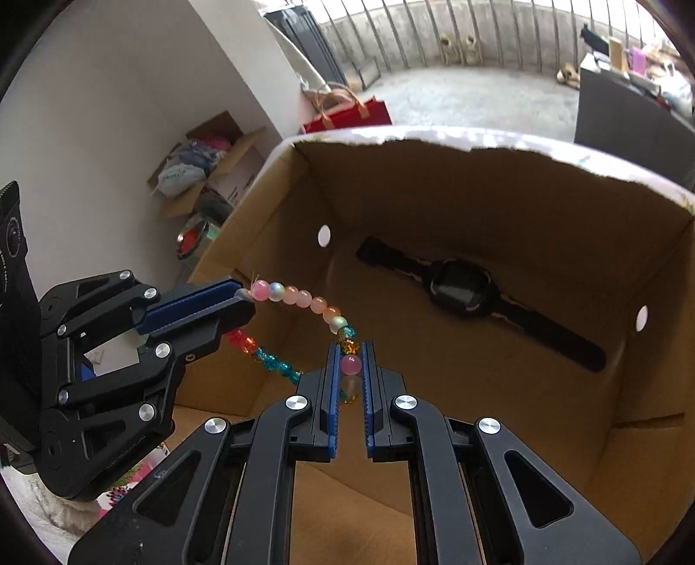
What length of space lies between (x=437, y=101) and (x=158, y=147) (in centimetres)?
140.4

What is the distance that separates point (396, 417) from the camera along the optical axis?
69 mm

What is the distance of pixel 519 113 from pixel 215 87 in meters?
1.338

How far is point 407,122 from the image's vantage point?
1.108 m

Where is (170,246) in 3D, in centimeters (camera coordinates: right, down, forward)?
(-86.7, -19.5, 104.3)

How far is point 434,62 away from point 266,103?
1.475 meters

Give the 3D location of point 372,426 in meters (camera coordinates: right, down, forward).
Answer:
(0.005, 0.039, 0.067)

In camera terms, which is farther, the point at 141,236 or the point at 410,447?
the point at 141,236

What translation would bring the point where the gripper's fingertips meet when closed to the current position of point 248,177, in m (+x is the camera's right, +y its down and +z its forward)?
(-0.459, -0.514, 0.900)

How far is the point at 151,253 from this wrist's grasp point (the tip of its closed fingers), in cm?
126.3

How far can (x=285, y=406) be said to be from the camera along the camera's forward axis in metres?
0.070

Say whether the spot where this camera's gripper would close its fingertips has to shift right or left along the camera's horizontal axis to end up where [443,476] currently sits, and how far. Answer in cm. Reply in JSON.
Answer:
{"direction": "right", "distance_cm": 1.8}

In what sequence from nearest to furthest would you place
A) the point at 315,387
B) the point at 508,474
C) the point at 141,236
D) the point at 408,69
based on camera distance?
the point at 508,474 → the point at 315,387 → the point at 141,236 → the point at 408,69

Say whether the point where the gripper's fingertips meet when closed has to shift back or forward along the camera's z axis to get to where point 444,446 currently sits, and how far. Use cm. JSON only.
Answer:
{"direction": "back", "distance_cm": 7.5}

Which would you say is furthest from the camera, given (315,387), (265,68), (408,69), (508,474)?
(408,69)

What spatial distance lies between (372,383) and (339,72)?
160.3 centimetres

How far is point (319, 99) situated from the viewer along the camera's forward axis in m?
0.943

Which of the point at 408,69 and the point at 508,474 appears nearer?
the point at 508,474

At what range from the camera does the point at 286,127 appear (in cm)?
92.1

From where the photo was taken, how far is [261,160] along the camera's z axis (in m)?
1.067

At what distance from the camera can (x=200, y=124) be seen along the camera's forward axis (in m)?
0.873

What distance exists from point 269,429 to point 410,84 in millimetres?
1854

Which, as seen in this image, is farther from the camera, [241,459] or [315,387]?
[315,387]

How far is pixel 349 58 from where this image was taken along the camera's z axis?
4.975ft

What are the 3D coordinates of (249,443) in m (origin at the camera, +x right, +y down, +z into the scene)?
(-0.028, 0.041, 0.058)

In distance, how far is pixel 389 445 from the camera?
0.060m
